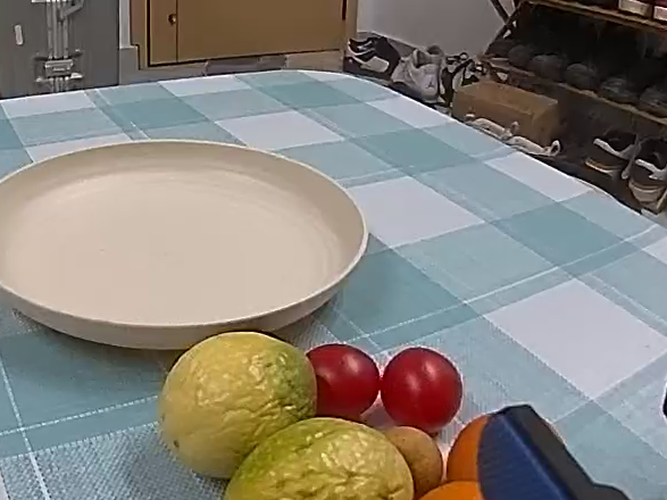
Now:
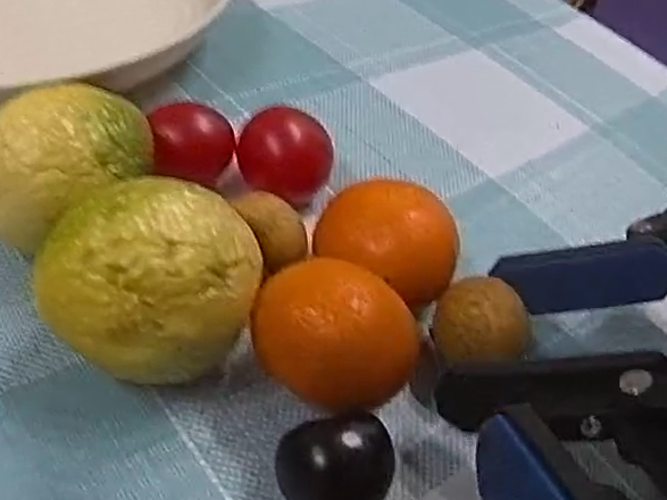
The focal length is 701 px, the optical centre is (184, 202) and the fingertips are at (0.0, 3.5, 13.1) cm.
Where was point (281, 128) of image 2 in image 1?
[419, 368]
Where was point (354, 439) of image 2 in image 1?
out of view
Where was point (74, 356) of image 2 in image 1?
out of view
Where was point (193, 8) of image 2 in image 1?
[334, 254]
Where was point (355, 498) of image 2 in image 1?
out of view
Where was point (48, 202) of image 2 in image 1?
[235, 436]
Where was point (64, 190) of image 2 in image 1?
[250, 426]
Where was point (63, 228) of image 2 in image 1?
[255, 461]
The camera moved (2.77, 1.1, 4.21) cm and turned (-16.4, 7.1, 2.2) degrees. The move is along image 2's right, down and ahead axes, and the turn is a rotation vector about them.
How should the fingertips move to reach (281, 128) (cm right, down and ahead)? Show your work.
Same point in image 1: (419, 368)
Lens distortion: too large to triangulate
Estimated depth ≈ 23.5 cm
Right of the camera = (x − centre x) × depth ÷ focal length = (281 − 184) × 23.5 ÷ 701 = 3.3 cm
Down from the camera = (y − centre y) × depth ÷ focal length = (128 − 202) × 23.5 ÷ 701 = -2.5 cm
Offset = (right, down, depth) − fingertips = (3.3, -2.5, 23.5) − (0.0, 3.5, 13.1) = (3.3, -6.0, 10.4) cm
Between the fingers? no
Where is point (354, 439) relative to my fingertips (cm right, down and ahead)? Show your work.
Same point in image 1: out of view, so can't triangulate
Estimated depth ≈ 15.1 cm
Right of the camera ≈ 3.9 cm
Down from the camera ≈ 5.4 cm
Offset = (right, down, depth) − fingertips = (3.9, 5.4, 15.1) − (0.0, 3.5, 13.1) = (3.9, 1.9, 2.0) cm
Between the fingers? no
